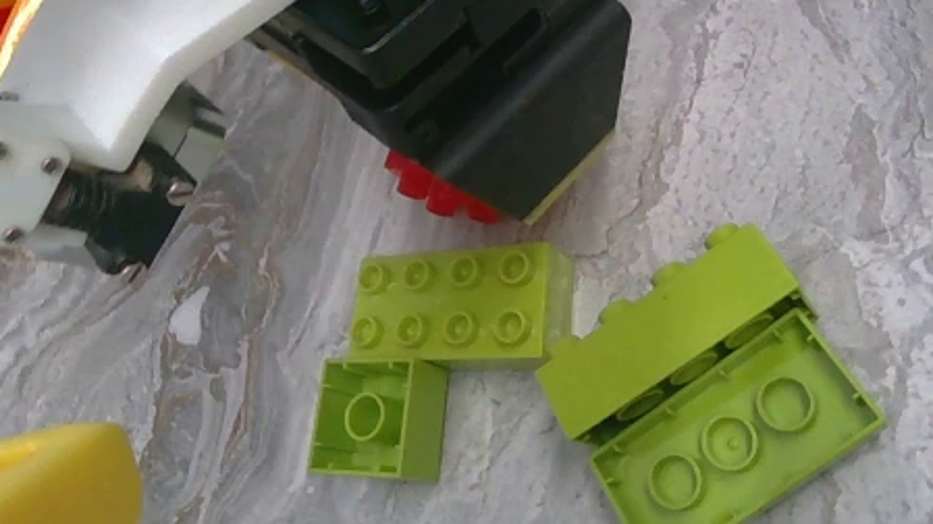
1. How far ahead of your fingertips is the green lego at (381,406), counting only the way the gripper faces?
Estimated 11 centimetres.
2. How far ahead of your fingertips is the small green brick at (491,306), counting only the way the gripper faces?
Estimated 12 centimetres.
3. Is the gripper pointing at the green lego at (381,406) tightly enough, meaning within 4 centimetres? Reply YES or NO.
NO.
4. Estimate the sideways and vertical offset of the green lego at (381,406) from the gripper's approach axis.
You'd move 4 centimetres left and 9 centimetres down.
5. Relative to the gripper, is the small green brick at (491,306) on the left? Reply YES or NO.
YES.
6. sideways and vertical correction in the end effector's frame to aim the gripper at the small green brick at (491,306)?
You'd move 1 centimetre left and 6 centimetres down.
